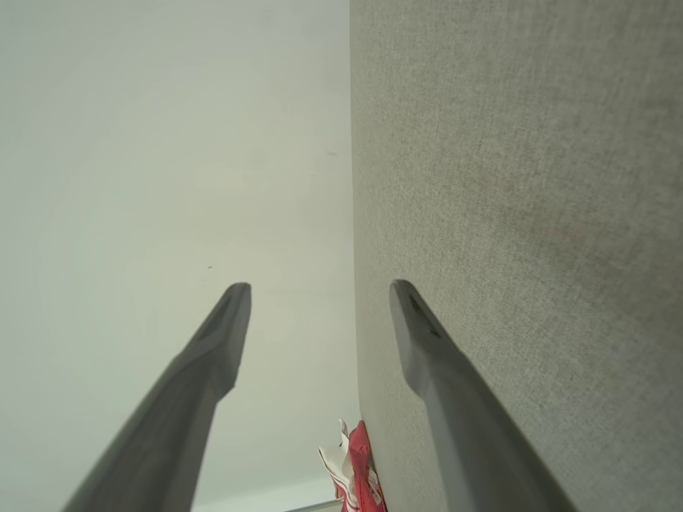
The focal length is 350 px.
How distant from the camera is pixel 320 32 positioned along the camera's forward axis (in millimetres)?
470

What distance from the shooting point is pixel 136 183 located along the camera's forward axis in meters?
0.48

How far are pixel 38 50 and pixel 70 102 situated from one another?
62 millimetres

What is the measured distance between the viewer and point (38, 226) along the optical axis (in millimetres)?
458

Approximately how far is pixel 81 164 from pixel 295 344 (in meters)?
0.43

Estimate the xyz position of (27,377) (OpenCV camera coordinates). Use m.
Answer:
(-0.520, 0.201, 0.537)

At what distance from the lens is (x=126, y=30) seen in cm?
42.3

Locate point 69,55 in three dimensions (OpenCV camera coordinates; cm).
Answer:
(-32.3, -23.9, 41.4)

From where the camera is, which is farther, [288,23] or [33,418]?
[33,418]

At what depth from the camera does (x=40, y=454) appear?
0.60m

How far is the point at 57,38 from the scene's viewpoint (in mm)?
405

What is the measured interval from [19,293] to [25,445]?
334 millimetres

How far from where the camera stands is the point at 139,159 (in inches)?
18.51

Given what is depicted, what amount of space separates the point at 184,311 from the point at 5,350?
0.941ft

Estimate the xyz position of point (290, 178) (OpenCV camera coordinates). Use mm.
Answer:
(-73, -114, 522)

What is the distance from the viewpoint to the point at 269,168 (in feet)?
1.68

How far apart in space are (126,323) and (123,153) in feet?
0.84

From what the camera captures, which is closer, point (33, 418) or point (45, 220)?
point (45, 220)

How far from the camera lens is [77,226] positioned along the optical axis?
467mm

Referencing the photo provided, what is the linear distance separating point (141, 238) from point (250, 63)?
0.924ft

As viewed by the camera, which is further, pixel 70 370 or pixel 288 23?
pixel 70 370
